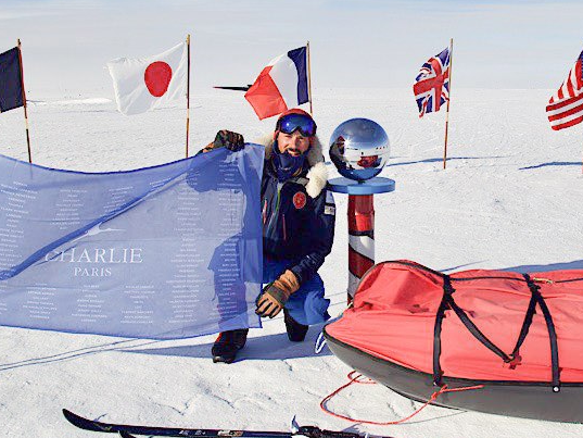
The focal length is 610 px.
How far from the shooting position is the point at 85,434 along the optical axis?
9.74ft

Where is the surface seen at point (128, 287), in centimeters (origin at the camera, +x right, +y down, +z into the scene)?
(-97, 41, 363)

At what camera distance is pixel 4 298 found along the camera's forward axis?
3.44 metres

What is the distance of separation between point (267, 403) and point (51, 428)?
1.11 metres

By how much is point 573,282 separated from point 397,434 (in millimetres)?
1243

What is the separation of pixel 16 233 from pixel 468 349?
2.51m

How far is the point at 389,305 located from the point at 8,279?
2.14 metres

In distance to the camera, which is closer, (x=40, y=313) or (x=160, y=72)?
(x=40, y=313)

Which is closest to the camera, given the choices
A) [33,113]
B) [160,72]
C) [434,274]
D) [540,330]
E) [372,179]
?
[540,330]

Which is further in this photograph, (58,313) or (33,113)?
(33,113)

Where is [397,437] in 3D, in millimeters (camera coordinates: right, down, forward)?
(519, 1065, 2963)

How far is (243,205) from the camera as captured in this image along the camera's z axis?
3.82m

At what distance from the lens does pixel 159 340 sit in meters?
3.85

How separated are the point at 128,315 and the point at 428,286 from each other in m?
1.75

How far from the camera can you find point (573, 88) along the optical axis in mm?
10718

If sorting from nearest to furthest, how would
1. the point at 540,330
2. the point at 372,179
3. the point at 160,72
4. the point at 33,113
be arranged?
1. the point at 540,330
2. the point at 372,179
3. the point at 160,72
4. the point at 33,113

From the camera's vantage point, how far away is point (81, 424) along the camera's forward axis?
3028mm

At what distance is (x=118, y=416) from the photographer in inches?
124

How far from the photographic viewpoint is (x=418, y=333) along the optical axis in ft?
9.45

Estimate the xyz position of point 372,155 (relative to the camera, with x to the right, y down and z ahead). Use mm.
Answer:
(510, -394, 3848)

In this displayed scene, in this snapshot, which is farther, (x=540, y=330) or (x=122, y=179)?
(x=122, y=179)

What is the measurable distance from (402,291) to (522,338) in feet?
2.04

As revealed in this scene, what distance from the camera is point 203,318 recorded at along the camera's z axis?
3727 millimetres
